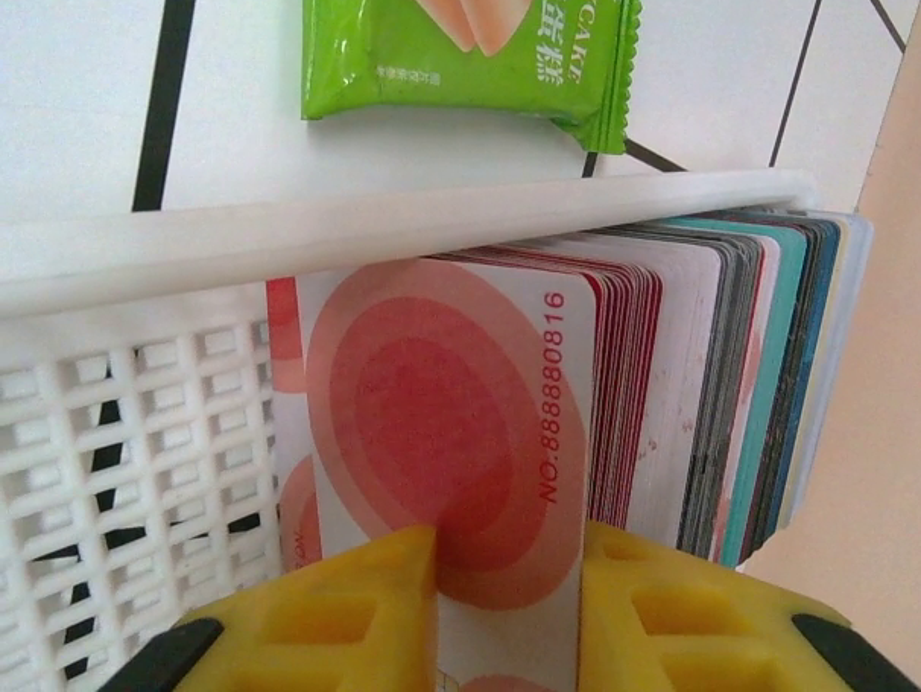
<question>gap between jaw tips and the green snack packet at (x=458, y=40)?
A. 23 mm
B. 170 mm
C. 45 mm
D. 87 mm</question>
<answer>D</answer>
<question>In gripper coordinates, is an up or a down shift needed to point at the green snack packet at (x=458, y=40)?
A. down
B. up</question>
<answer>B</answer>
